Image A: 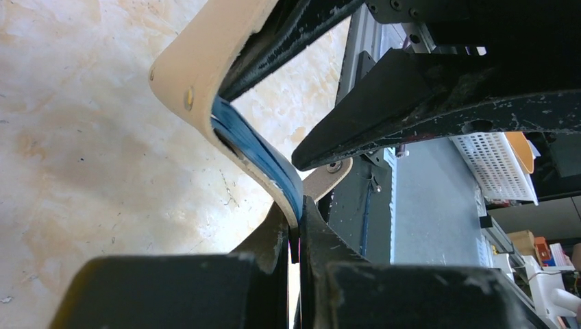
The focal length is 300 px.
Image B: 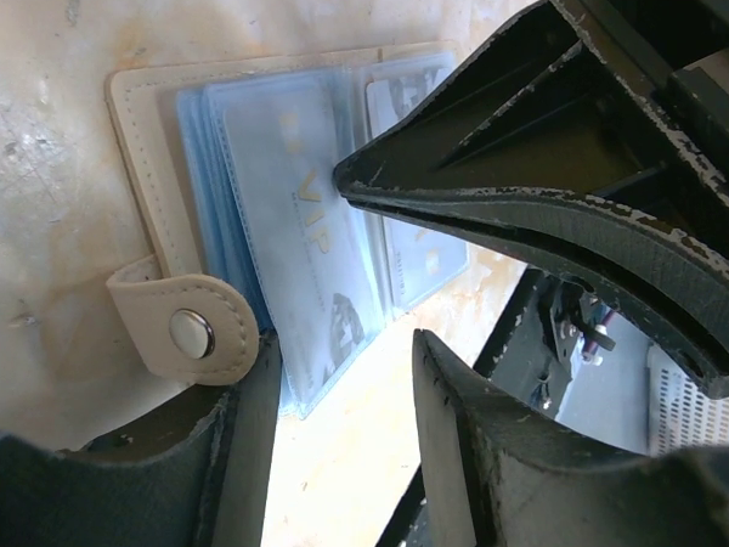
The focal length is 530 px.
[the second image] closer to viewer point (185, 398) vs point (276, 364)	point (185, 398)
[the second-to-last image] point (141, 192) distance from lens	18.1 centimeters
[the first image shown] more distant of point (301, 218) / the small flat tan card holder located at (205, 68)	point (301, 218)
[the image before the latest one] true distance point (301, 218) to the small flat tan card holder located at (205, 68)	6.1 centimeters
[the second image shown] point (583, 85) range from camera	13.5 centimeters
